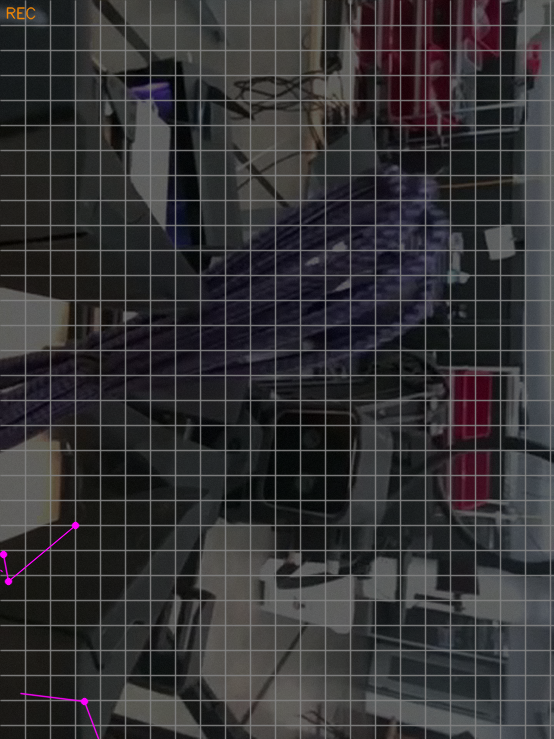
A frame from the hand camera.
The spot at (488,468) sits 3.66 m from the camera.
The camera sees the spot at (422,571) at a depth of 3.70 m.
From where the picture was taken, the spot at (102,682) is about 0.06 m away.
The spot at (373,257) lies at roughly 0.10 m from the camera.
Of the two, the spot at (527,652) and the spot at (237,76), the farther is the spot at (527,652).
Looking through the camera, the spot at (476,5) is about 3.61 m away.
